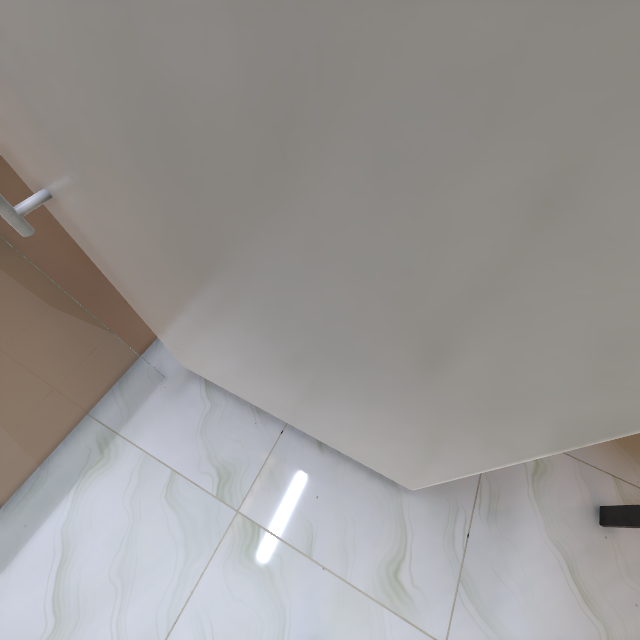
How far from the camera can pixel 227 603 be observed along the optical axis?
51.4 cm

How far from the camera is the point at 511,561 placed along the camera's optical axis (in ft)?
1.812

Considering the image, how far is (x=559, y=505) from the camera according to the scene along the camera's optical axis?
23.65 inches

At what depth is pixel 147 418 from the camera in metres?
0.672

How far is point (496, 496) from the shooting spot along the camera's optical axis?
607 mm

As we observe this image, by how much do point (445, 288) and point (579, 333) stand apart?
61 mm

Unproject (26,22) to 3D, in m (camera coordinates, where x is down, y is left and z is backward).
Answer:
(-0.147, 0.145, -0.153)

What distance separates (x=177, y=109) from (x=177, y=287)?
21.2cm

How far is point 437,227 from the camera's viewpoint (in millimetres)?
133

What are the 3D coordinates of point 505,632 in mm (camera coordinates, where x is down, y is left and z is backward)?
(509, -302, -503)

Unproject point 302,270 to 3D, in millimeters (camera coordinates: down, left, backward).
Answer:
(-33, 12, -203)

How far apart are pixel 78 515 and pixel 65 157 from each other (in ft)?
2.123

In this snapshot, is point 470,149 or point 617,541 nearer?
point 470,149

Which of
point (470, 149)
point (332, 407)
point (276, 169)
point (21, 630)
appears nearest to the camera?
point (470, 149)

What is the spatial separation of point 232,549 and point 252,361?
1.274ft

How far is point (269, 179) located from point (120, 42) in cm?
8.3

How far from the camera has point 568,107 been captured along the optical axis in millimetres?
86

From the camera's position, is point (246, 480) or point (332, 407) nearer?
point (332, 407)

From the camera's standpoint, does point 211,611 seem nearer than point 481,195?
No

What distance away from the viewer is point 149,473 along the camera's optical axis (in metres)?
0.615

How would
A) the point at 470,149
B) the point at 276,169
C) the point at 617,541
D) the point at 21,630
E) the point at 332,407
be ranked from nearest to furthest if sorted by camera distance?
the point at 470,149
the point at 276,169
the point at 332,407
the point at 21,630
the point at 617,541

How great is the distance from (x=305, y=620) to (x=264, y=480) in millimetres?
221

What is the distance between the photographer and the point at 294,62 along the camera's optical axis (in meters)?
0.110
